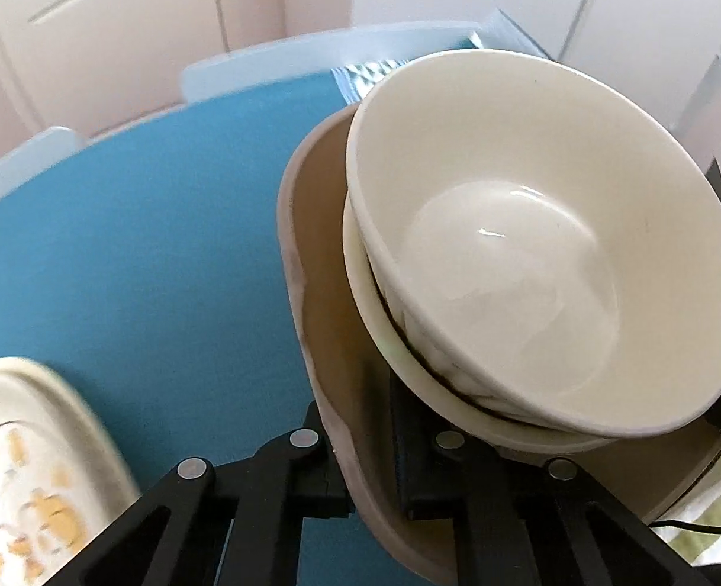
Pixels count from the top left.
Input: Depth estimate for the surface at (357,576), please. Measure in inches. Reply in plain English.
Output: The estimated depth of the surface at (357,576) from the camera is 5.4 inches.
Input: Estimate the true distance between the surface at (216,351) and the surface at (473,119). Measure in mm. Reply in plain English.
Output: The 3D distance between the surface at (216,351) and the surface at (473,119) comes to 165 millimetres.
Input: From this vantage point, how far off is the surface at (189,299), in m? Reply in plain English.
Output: The depth of the surface at (189,299) is 0.197 metres.
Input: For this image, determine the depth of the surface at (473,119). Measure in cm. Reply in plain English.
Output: The surface at (473,119) lies at roughly 10.8 centimetres from the camera.
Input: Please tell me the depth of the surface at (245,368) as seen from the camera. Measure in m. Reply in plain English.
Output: The surface at (245,368) lies at roughly 0.182 metres from the camera.
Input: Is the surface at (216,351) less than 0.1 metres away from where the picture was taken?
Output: no
